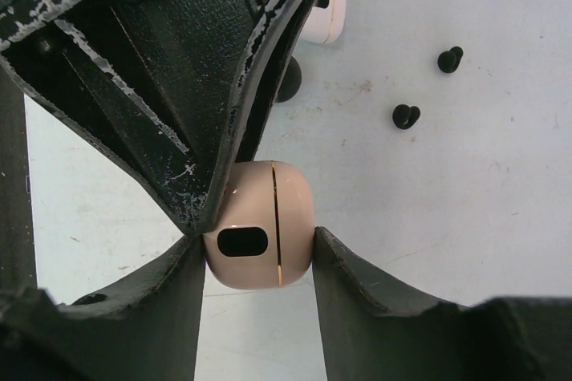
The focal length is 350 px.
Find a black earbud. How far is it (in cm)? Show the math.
Position in the image: (449, 58)
Edges: (443, 71), (456, 46)
Apparent size = sqrt((456 - 443)^2 + (71 - 46)^2) = 28 px
Actual size: about 2.6 cm
Depth = focal length * actual size / apparent size = 350 * 2.6 / 28 = 32.5 cm
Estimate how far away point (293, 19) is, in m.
0.108
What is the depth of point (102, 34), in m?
0.082
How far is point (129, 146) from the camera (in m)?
0.106
